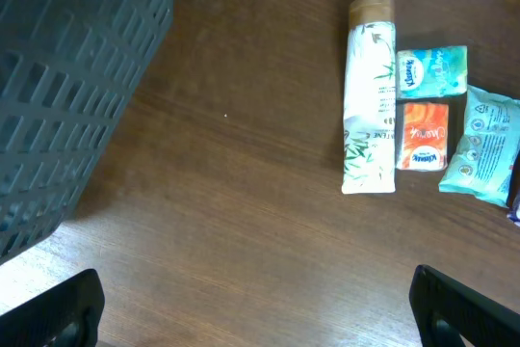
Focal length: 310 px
(1) Is the dark grey slatted plastic basket located at x=51, y=57 rightward of where the gripper currently is? Reply YES or NO.
Solution: NO
(2) I'd like the distance from the camera to the dark grey slatted plastic basket located at x=51, y=57. Use a full sentence.
Solution: The camera is separated from the dark grey slatted plastic basket located at x=51, y=57 by 198 mm.
